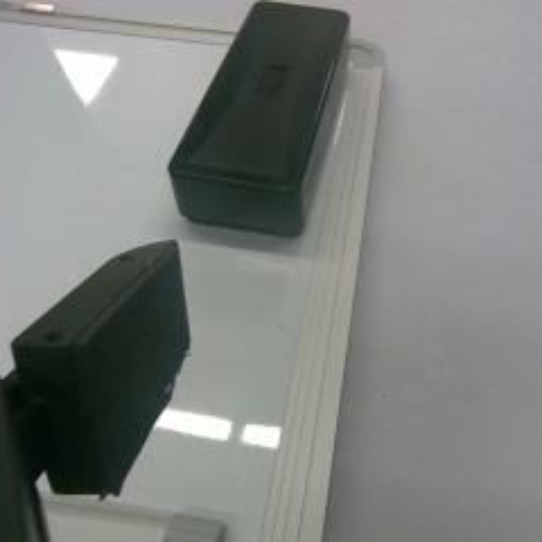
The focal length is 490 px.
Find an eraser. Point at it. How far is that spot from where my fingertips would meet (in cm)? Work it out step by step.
Where the fingertips would meet: at (383, 299), depth ~ 11.2 cm
Eraser: at (256, 111), depth ~ 19.8 cm
Ahead = object depth - fingertip depth = 19.8 - 11.2 = 8.6 cm
Right of the fingertips ~ -4.5 cm
Down from the fingertips ~ -7.1 cm
Straight-line distance = sqrt(ahead**2 + right**2 + down**2) = sqrt(8.6**2 + (-4.5)**2 + (-7.1)**2) = 12.0 cm
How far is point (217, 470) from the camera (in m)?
0.15
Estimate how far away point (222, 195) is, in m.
0.19
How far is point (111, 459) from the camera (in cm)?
7.2
